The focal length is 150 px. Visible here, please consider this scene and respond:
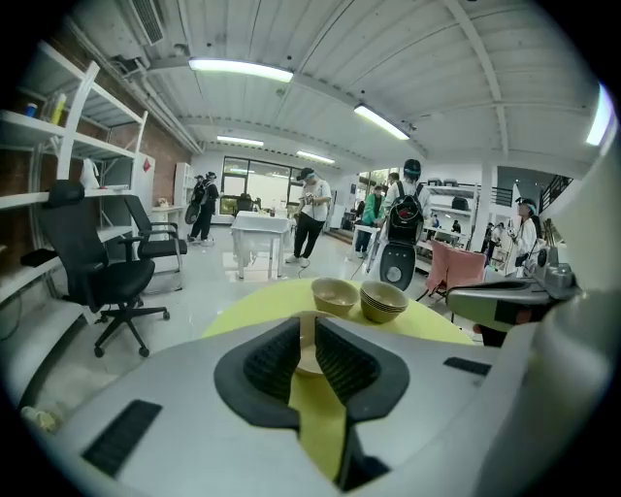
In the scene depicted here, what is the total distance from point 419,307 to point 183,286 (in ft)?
6.783

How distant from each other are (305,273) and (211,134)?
4.647m

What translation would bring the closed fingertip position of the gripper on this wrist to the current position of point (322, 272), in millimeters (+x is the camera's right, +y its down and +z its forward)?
(203, 392, 2212)

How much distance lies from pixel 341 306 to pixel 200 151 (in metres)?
5.629

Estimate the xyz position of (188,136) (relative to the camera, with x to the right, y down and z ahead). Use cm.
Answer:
(-295.8, -265.8, 248.4)

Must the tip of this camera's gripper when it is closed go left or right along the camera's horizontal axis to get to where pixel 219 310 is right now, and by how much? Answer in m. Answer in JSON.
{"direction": "left", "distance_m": 0.855}

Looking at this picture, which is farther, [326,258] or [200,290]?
[326,258]

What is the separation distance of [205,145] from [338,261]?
213.61 inches

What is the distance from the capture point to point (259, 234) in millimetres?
1680

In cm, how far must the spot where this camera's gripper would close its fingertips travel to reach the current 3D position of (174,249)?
169.6

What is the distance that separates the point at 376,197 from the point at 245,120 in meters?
3.609

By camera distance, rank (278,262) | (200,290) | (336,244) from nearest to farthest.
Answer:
(200,290)
(278,262)
(336,244)

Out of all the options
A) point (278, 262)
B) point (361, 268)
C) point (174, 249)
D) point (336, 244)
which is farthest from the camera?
point (336, 244)

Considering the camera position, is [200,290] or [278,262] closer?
[200,290]

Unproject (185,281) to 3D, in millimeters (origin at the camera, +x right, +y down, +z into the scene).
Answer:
(-1517, 449, 1463)

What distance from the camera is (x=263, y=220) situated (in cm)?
163.1

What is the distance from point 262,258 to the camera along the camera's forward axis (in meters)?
2.534

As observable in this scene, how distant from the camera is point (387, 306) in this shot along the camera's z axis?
0.271 metres

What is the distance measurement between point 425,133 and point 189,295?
477.3 cm

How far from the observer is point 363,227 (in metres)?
2.915

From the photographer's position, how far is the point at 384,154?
3.805 m

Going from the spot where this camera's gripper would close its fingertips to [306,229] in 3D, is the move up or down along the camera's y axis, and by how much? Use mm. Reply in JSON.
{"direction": "up", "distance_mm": 290}

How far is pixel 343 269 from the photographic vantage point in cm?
257.8

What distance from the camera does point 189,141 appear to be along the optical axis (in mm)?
2727

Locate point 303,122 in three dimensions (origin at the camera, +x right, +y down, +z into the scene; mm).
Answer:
(-145, -2860, 2862)

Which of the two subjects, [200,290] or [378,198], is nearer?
[200,290]

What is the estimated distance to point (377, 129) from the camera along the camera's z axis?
2.603 metres
